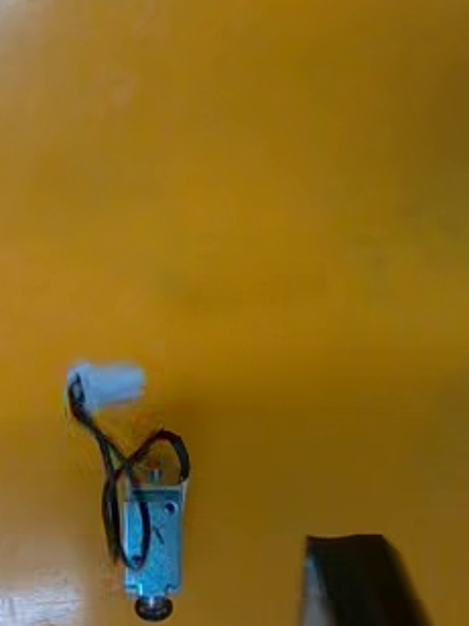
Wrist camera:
> I'd like the distance from the camera to the surface at (269, 529). Give it in centimetres.
16.0 cm
> Estimate depth: the surface at (301, 307). Give it in centimetres.
14.6 cm
> camera to the surface at (65, 198) distance pls
Give it in centimetres.
13.6 cm
> Could you estimate how far the surface at (437, 507) is from the camera? Give it in centimetres.
16.0 cm
> From where this photo was taken, how far away is the surface at (451, 498)? Give it in centimetres.
16.0 cm
> Work out how far the surface at (106, 535) is from the camera's viewpoint. Give it in centimetres.
15.7 cm
> How much distance lies between the surface at (451, 498) and the surface at (65, 198), point to point? Give it in centimetres.
9.1 cm
